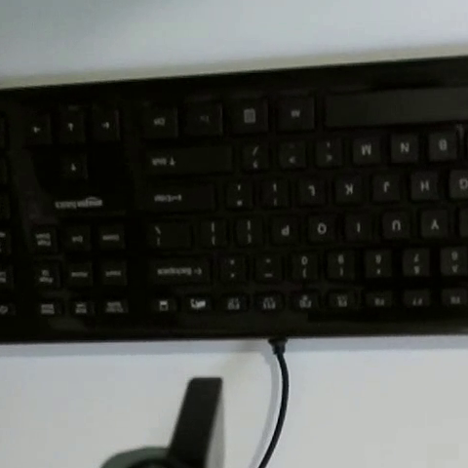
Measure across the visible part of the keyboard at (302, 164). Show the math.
Real size ≈ 13.7 cm
Endpoints: (301, 68), (306, 335)
Size in pixels = √((306 - 301)² + (335 - 68)²) = 267 px
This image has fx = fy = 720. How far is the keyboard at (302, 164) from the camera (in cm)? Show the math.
Depth = focal length × real size / size in pixels = 720 × 13.7 / 267 = 36.9 cm
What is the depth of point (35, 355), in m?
0.416
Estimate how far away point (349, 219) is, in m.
0.364
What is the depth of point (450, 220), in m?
0.361
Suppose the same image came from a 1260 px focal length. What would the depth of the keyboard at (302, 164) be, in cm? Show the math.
Depth = focal length × real size / size in pixels = 1260 × 13.7 / 267 = 64.7 cm
